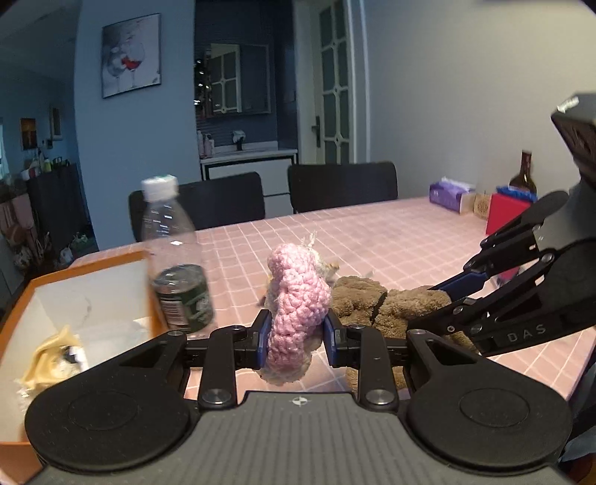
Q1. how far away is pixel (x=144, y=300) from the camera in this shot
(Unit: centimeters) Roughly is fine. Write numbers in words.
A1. thirty-eight centimetres

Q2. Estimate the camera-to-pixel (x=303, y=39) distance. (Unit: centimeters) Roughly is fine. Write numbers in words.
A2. one hundred sixty-two centimetres

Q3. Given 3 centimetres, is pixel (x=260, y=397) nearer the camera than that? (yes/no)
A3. no

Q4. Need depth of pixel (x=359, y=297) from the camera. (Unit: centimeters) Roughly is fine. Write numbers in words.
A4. twenty centimetres

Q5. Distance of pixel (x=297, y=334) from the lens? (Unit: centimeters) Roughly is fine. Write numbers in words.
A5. twelve centimetres

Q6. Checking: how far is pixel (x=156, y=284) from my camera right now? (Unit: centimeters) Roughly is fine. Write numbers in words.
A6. twenty-five centimetres

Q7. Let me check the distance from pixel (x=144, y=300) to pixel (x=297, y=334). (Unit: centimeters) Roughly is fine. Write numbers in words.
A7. thirty-five centimetres

